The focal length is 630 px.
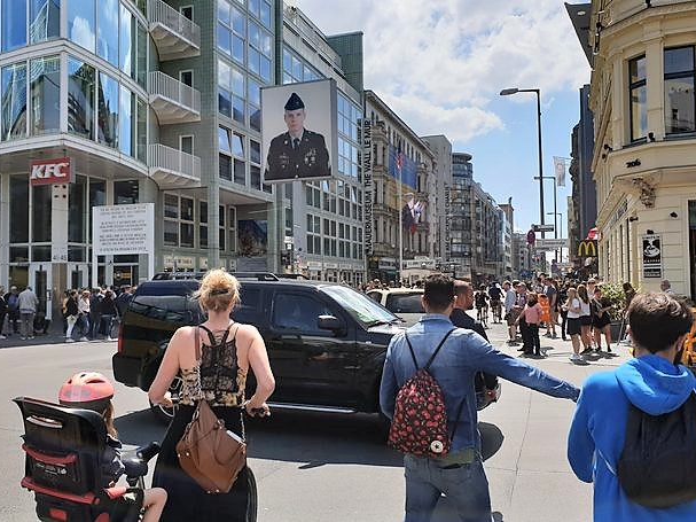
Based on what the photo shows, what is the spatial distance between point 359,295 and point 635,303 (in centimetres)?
605

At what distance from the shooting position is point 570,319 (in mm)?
14468

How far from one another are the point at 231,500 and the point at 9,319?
22.0 metres

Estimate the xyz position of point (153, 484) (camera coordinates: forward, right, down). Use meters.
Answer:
(3.54, -1.11, 1.27)

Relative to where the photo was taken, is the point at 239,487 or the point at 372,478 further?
the point at 372,478

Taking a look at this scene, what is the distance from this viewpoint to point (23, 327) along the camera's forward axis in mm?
20933

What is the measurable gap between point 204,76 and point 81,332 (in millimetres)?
15785

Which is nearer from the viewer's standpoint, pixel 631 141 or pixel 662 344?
pixel 662 344

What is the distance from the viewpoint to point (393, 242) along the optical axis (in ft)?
234

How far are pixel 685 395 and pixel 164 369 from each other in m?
2.62

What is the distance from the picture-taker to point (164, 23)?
97.8 ft

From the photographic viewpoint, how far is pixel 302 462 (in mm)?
6371

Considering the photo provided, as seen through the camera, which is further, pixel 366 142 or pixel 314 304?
pixel 366 142

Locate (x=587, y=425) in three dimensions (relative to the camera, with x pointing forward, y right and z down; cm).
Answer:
(232, 88, 60)

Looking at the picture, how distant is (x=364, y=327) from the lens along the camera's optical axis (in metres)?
7.26

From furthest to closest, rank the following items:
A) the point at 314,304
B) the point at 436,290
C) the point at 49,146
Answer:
the point at 49,146
the point at 314,304
the point at 436,290

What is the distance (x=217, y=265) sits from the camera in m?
34.3

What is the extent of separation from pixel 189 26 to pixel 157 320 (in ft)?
87.4

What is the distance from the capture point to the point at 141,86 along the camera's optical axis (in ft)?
95.1

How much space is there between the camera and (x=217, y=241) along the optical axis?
32686 millimetres

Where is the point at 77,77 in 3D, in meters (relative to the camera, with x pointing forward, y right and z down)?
(23.83, -10.36, -7.02)

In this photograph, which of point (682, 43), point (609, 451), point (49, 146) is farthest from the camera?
point (49, 146)

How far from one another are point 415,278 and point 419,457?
147 ft
